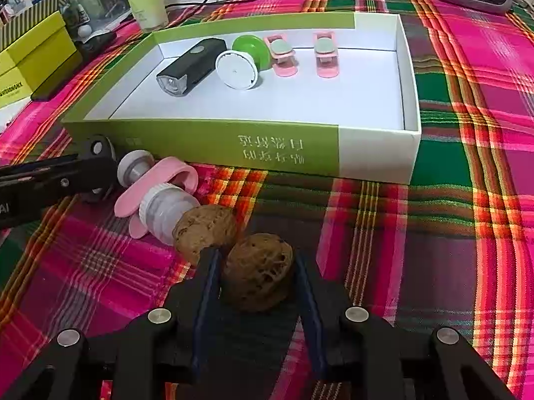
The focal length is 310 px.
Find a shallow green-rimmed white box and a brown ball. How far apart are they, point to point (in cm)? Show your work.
Shallow green-rimmed white box: pixel (376, 130), depth ~ 12.2 cm
Brown ball: pixel (202, 227), depth ~ 12.8 cm
Difference across the image ~ 8.5 cm
Depth difference = 12.8 - 12.2 = 0.6 cm
Straight-line distance = sqrt(difference across the image**2 + depth difference**2) = sqrt(8.5**2 + 0.6**2) = 8.5 cm
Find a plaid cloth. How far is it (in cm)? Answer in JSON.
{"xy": [505, 208], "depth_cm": 11.5}
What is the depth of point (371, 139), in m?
0.127
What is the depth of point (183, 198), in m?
0.142
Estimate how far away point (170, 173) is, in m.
0.153
